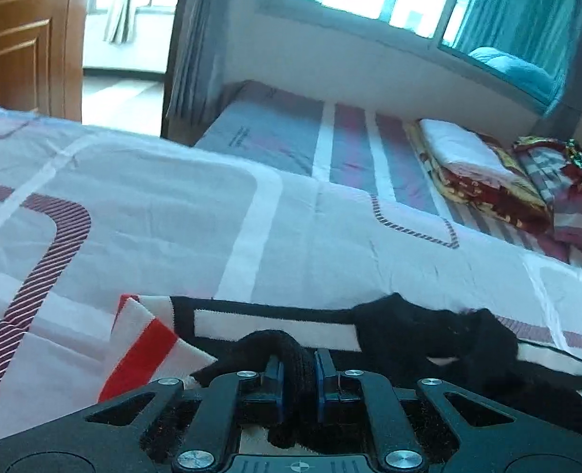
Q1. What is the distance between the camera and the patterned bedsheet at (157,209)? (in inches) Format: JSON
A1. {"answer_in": 11.6}

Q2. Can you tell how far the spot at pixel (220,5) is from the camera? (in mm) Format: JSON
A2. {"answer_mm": 1356}

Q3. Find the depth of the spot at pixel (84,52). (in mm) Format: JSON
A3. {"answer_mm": 2773}

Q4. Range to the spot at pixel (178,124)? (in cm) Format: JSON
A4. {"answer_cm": 166.9}

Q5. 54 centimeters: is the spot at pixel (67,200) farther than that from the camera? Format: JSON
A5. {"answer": false}

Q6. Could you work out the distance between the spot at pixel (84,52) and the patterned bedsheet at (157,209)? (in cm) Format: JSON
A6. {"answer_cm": 366.9}

